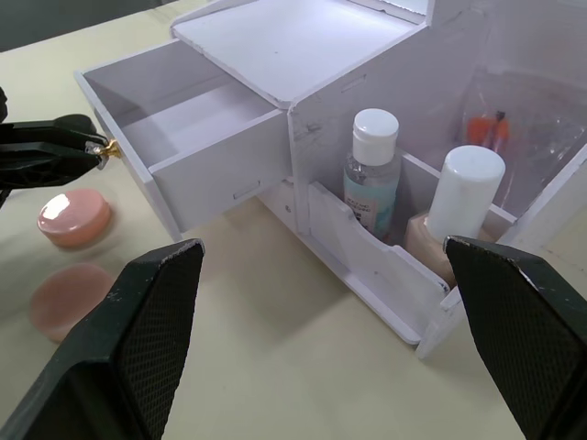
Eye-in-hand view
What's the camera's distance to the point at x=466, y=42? 9.9 in
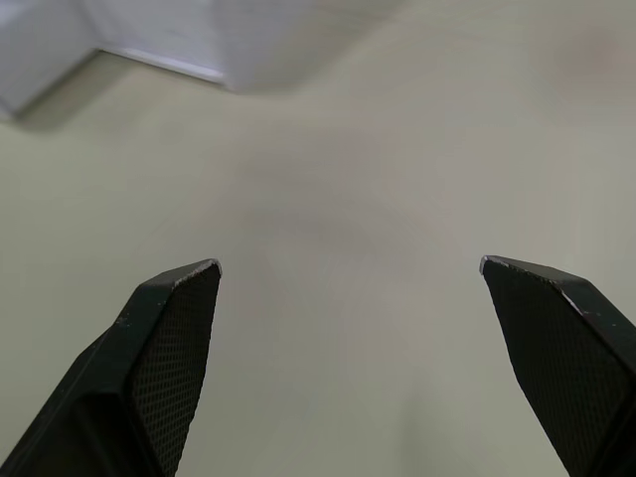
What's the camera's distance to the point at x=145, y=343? 2.4 in
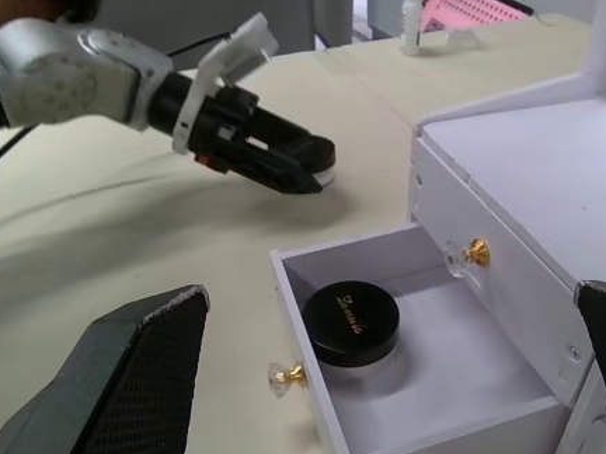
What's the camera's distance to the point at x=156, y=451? 3.0 in
